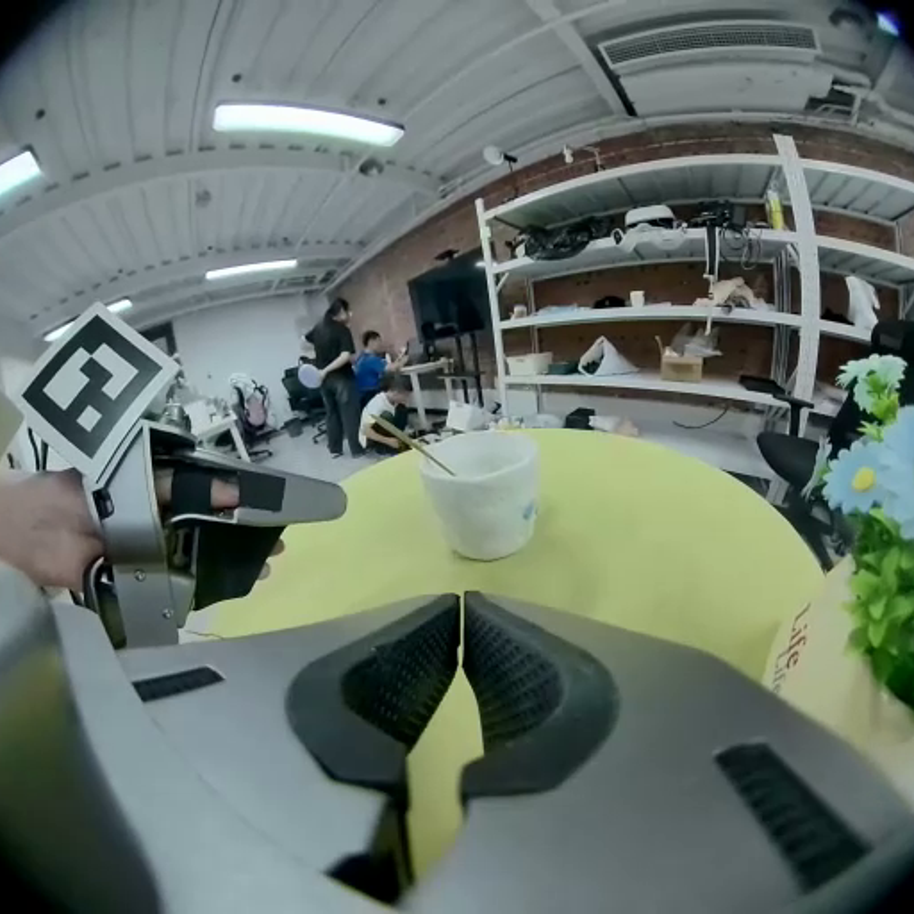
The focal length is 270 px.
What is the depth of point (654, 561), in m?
0.20
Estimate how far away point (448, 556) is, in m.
0.26
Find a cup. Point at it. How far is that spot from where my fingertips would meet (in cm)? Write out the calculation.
Where the fingertips would meet: pixel (442, 584), depth ≈ 10.7 cm
Cup: pixel (482, 495), depth ≈ 20.1 cm
Ahead = object depth - fingertip depth = 20.1 - 10.7 = 9.4 cm
Right of the fingertips ≈ 2.5 cm
Down from the fingertips ≈ -2.5 cm
Total distance = sqrt(ahead^2 + right^2 + down^2) = sqrt(9.4^2 + 2.5^2 + (-2.5)^2) = 10.0 cm
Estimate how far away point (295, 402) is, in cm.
466.5
